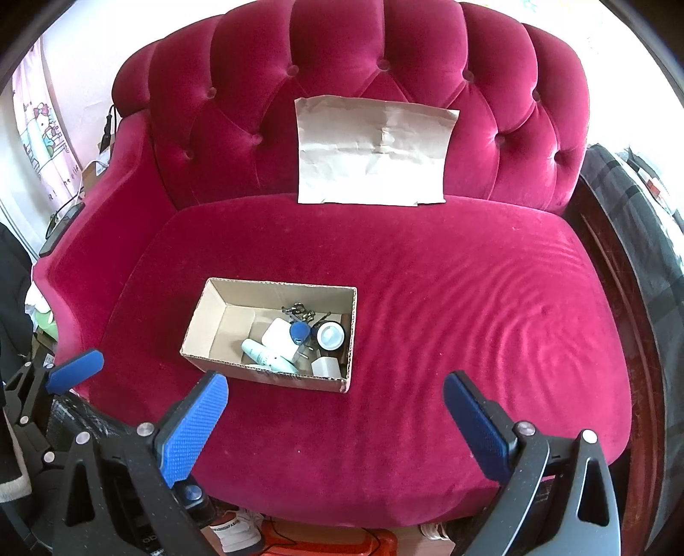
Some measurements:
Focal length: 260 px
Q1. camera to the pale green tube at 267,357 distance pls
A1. The camera is 322 mm from the pale green tube at 267,357.

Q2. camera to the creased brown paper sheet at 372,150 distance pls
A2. The camera is 473 mm from the creased brown paper sheet at 372,150.

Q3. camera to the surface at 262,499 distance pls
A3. The camera is 251 mm from the surface at 262,499.

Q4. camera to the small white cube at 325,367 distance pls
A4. The camera is 304 mm from the small white cube at 325,367.

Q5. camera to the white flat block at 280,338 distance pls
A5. The camera is 336 mm from the white flat block at 280,338.

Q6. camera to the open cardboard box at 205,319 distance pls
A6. The camera is 341 mm from the open cardboard box at 205,319.

